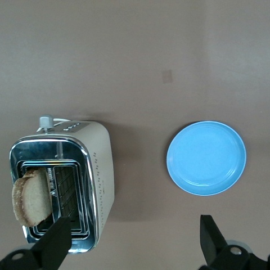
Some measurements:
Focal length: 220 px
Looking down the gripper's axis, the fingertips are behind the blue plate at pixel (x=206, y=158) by 16in.
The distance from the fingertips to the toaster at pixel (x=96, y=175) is 11in.
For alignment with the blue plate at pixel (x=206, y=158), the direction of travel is right.
